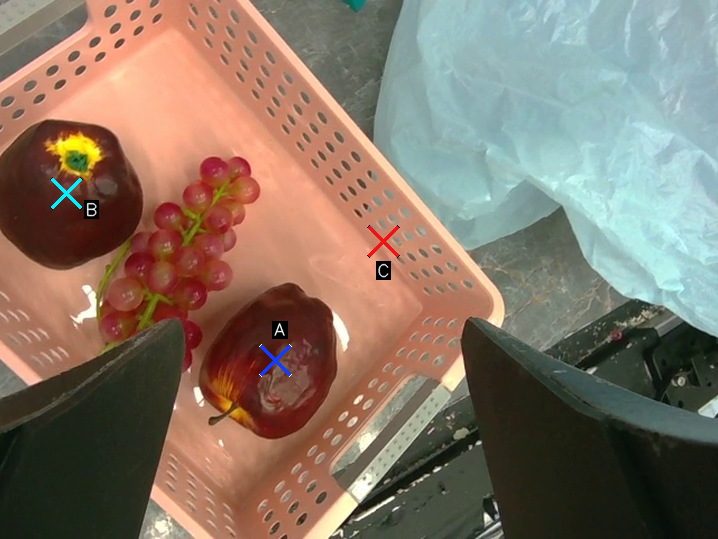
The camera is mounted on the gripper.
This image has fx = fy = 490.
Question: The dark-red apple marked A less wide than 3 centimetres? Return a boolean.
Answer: false

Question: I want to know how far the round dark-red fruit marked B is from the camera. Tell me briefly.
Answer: About 22.8 centimetres.

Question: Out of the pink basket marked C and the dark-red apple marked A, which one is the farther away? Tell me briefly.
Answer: The pink basket is deeper.

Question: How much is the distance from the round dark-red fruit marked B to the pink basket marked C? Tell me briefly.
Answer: About 19.2 centimetres, straight-line.

